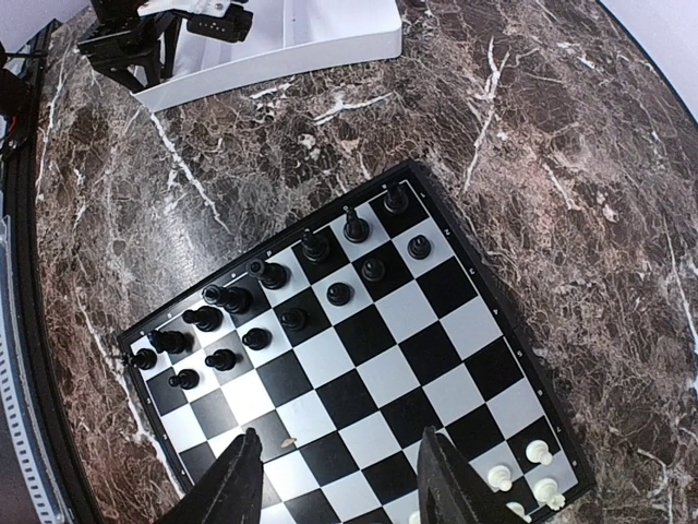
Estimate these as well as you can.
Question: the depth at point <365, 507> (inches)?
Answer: 8.6 in.

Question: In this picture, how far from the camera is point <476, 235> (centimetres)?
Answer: 26.1 cm.

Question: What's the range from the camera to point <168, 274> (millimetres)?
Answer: 295 mm.

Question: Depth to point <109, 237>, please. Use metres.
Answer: 0.315 m.

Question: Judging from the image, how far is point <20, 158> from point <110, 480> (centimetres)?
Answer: 43.2 cm.

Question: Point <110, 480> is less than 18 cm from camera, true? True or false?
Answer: False.

